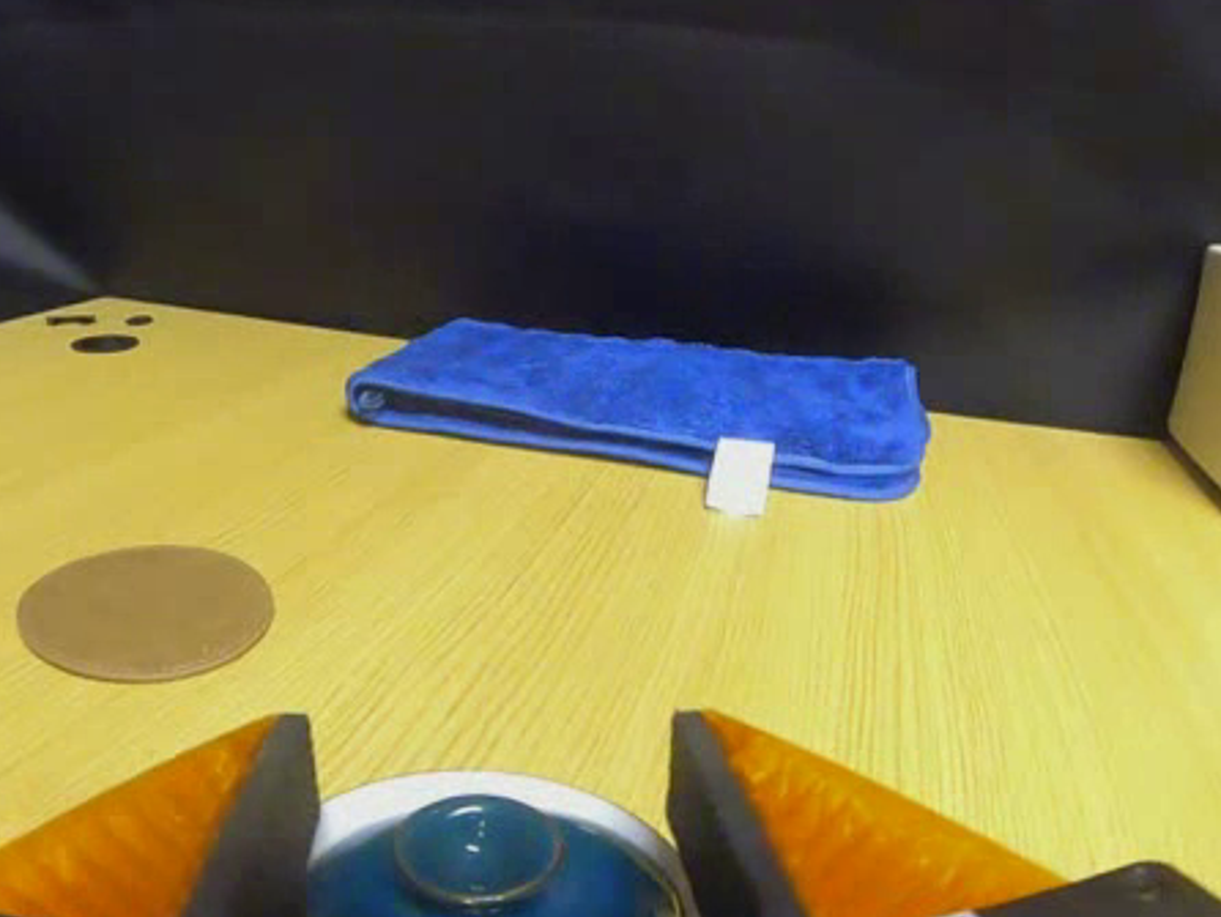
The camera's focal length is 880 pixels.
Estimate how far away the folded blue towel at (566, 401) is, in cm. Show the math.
Actual size: about 36.3 cm
Endpoints: (349, 381), (927, 435)
Size in the image = sqrt((927 - 349)^2 + (435 - 381)^2) = 581 px
Depth = focal length * actual size / size in the image = 880 * 36.3 / 581 = 55.0 cm
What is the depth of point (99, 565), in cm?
32.8
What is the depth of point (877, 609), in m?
0.32
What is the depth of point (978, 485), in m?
0.45
